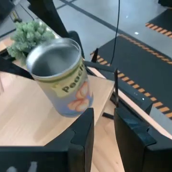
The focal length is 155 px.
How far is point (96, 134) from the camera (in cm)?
37.2
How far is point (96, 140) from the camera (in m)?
0.365
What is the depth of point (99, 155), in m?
0.345
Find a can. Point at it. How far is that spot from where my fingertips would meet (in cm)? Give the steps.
Where the fingertips would meet: at (106, 113), depth ≈ 10.9 cm
Can: at (64, 82), depth ≈ 17.2 cm
Ahead = object depth - fingertip depth = 17.2 - 10.9 = 6.3 cm
Right of the fingertips ≈ -4.0 cm
Down from the fingertips ≈ -2.4 cm
Straight-line distance = √(ahead² + right² + down²) = √(6.3² + (-4.0)² + (-2.4)²) = 7.8 cm
